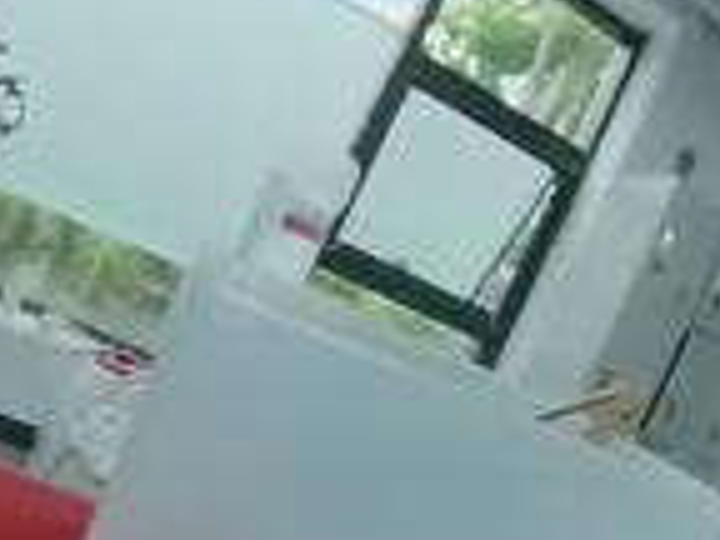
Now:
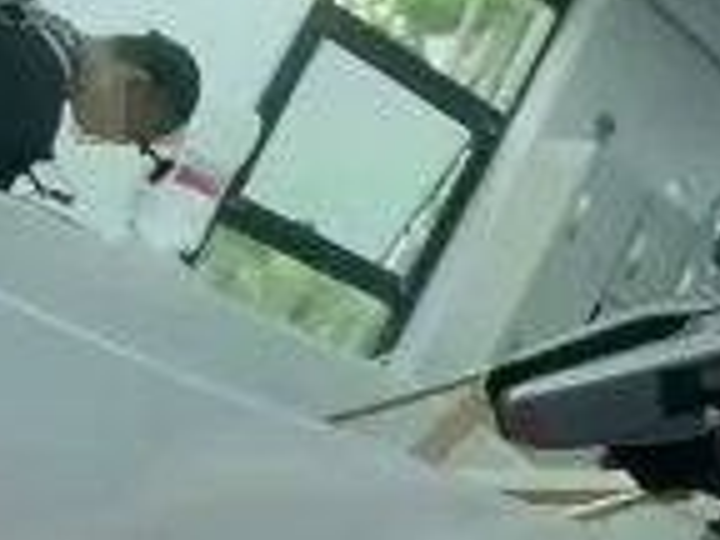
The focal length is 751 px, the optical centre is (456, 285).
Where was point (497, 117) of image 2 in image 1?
[578, 155]
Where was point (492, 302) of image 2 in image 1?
[581, 335]
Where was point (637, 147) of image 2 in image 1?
[718, 179]
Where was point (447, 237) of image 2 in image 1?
[534, 273]
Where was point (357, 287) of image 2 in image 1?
[448, 324]
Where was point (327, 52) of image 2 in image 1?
[414, 99]
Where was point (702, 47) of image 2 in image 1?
out of view
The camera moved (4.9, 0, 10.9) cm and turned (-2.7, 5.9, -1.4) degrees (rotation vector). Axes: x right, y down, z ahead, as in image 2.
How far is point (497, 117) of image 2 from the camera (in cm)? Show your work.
In image 1: (578, 155)
Lens distortion: small
With the camera's turn undone = (578, 155) rotated by (2.7, -5.9, 1.4) degrees = (504, 122)
Disparity in x = 504 - 497 = 7 px, too small to triangulate
Depth ~ 334.6 cm
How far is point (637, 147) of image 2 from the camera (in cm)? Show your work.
In image 1: (718, 179)
Lens distortion: too large to triangulate
Depth ~ 337.8 cm
